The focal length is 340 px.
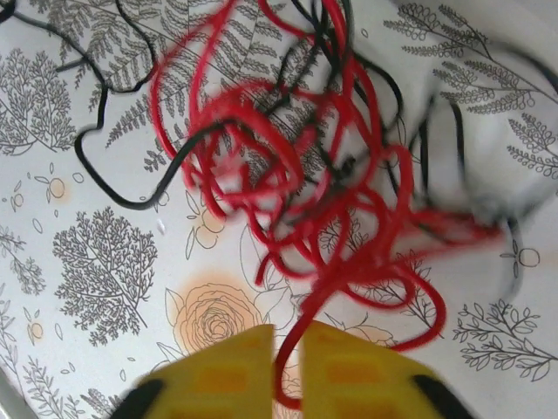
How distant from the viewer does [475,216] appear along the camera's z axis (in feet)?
0.34

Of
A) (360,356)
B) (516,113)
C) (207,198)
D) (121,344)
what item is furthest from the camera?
(121,344)

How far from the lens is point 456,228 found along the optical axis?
0.11 metres

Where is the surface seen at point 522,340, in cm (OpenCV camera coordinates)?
(7.4, 4.0, 10.3)

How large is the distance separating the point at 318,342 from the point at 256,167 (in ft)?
0.22

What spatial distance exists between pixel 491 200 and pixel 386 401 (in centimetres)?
7.3

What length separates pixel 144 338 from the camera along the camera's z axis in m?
0.15

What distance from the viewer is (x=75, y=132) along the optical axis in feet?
0.49

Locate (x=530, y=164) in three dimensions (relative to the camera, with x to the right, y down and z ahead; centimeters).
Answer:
(7.3, -1.3, 9.9)

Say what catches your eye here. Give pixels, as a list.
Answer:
- red strand (349,271)

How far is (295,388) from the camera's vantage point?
0.13m

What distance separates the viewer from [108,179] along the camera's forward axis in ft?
0.48

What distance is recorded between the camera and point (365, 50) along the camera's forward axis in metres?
0.11

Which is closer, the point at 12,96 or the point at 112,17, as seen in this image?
the point at 112,17

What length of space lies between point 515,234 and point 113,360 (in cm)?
16.6

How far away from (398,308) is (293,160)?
6.1cm

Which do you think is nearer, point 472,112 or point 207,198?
point 472,112

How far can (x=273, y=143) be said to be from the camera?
0.383ft
